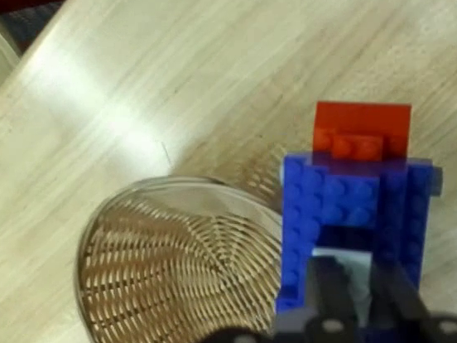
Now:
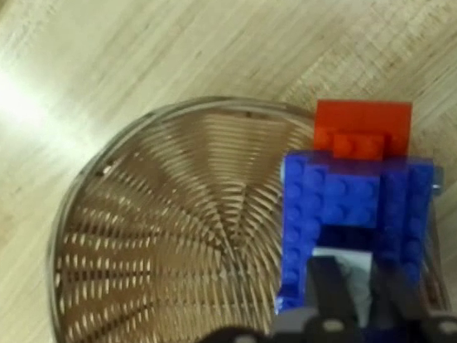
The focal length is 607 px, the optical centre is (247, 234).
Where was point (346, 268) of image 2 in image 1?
moved
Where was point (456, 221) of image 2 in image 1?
out of view
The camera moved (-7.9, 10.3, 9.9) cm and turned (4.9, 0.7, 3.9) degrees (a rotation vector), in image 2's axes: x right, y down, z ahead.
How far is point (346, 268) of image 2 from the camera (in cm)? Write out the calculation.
Same point in image 1: it moved, so can't triangulate
Estimated depth ≈ 16.1 cm
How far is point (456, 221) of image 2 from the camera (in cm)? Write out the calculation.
Same point in image 1: out of view, so can't triangulate
Estimated depth ≈ 26.5 cm
